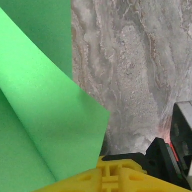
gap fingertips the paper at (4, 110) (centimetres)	6.8
